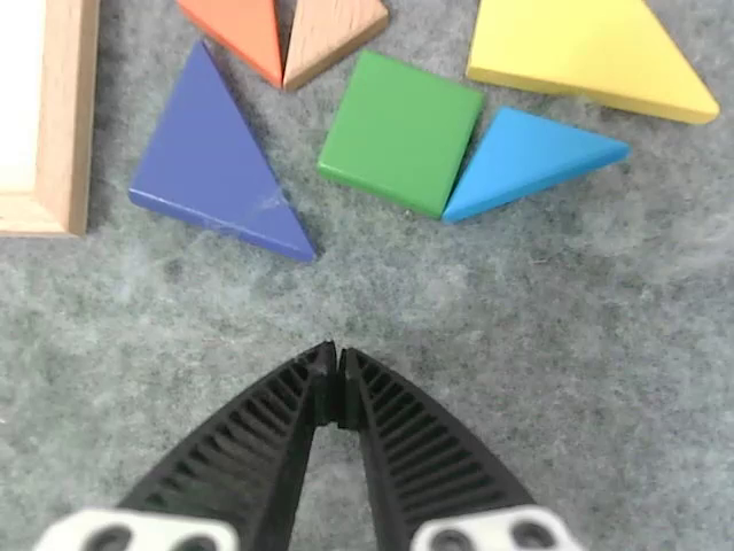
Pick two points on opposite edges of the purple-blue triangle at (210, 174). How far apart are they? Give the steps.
Physical size ≈ 3.2 cm
Opposite edges: (148, 208), (260, 147)
Size in the image = √((260 − 148)² + (208 − 147)²) = 128 px
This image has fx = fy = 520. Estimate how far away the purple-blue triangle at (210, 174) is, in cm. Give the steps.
Distance = focal length × physical size / size in the image = 520 × 3.2 / 128 = 13.0 cm
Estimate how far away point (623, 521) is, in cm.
13.0
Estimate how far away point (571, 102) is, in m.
0.142
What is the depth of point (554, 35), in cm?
13.9
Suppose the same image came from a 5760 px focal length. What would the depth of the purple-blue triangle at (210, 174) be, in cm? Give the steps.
Distance = focal length × physical size / size in the image = 5760 × 3.2 / 128 = 144.0 cm
